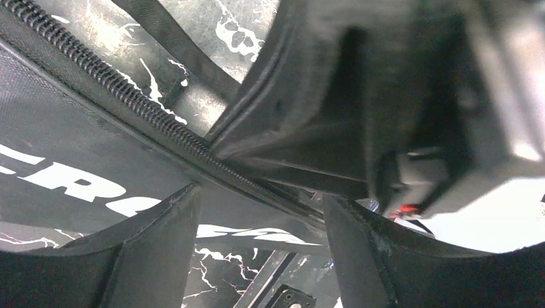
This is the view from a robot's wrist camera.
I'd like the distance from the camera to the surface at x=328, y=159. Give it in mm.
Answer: 98 mm.
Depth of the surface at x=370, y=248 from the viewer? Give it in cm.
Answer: 8.4 cm.
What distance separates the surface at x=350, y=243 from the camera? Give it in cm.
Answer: 10.2 cm.
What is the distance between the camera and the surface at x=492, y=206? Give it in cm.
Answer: 54.9 cm.
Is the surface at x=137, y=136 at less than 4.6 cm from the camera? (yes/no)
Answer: No.
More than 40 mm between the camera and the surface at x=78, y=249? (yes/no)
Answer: Yes.
